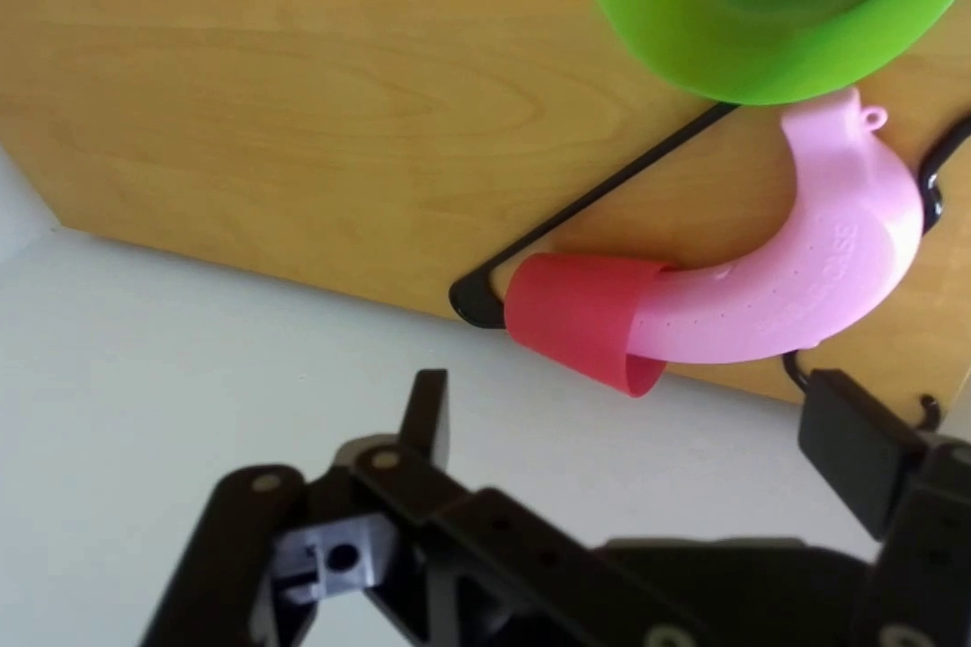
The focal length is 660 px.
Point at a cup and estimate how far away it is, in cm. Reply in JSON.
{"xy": [579, 309], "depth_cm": 35.0}
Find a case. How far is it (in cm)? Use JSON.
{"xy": [780, 288], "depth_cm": 31.6}
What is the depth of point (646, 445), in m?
0.419
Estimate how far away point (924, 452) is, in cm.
12.1
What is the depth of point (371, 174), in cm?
43.5
